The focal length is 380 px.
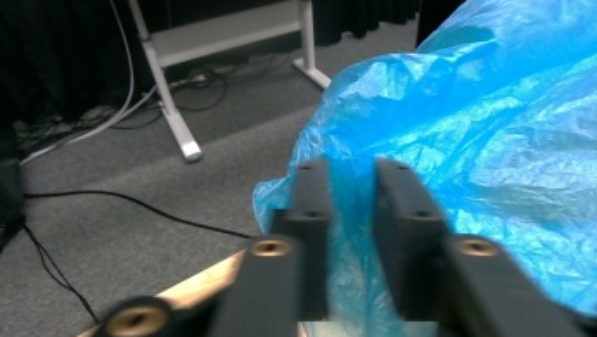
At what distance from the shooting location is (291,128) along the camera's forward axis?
65.54 inches

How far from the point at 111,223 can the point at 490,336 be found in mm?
1460

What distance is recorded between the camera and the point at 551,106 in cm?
14.6

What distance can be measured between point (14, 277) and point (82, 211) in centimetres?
28.2

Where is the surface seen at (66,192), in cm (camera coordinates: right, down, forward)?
(-88.2, 9.3, 146.0)

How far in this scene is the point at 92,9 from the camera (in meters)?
1.60

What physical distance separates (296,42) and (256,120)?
69.4 centimetres

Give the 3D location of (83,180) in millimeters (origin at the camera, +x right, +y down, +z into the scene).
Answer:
(-844, 48, 1509)

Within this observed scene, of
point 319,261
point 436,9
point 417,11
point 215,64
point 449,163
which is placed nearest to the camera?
point 319,261

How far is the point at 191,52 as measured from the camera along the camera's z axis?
1697 mm

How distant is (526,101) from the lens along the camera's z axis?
0.15 m

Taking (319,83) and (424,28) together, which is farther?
(319,83)

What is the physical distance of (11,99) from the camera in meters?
1.67

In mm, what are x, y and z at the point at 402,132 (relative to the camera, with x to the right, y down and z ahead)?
(39, -14, 141)

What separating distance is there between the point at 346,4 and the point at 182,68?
102.4cm

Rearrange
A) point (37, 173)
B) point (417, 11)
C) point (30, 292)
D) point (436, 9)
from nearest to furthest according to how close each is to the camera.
point (30, 292), point (436, 9), point (37, 173), point (417, 11)

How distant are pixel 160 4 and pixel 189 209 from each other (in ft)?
3.20

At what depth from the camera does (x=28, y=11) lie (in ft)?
4.91

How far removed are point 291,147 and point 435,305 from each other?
59.17 inches

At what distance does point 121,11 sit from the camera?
5.296ft

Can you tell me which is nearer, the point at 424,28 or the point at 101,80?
the point at 424,28

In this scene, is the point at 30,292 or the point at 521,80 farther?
the point at 30,292

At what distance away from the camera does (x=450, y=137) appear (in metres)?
0.14
